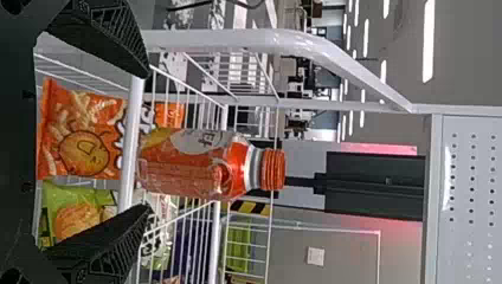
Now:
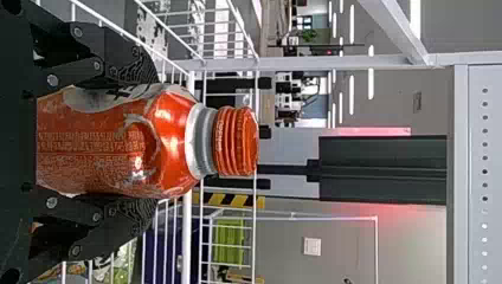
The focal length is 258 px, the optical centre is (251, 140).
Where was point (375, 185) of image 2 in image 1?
[378, 200]
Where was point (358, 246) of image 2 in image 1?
[360, 259]
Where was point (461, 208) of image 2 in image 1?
[432, 226]
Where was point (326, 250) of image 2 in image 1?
[329, 260]
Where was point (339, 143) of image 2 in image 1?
[346, 159]
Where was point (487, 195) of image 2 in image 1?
[453, 217]
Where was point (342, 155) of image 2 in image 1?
[348, 170]
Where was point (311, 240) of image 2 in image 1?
[315, 250]
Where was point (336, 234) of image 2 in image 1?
[340, 246]
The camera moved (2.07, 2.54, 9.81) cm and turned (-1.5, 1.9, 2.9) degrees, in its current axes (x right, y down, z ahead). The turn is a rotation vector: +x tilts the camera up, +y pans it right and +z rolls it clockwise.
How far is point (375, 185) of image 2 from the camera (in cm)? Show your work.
Same point in image 1: (378, 200)
Lens distortion: small
With the camera's turn undone = (378, 200) rotated by (1.5, -1.9, -2.9) degrees = (370, 186)
Disparity in x = 370 - 375 = -5 px, too small to triangulate
Estimated depth ≈ 122.6 cm
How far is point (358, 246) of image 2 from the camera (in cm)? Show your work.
Same point in image 1: (360, 259)
Lens distortion: small
With the camera's turn undone = (360, 259) rotated by (1.5, -1.9, -2.9) degrees = (354, 244)
Disparity in x = 354 - 358 = -4 px, too small to triangulate
Estimated depth ≈ 184.9 cm
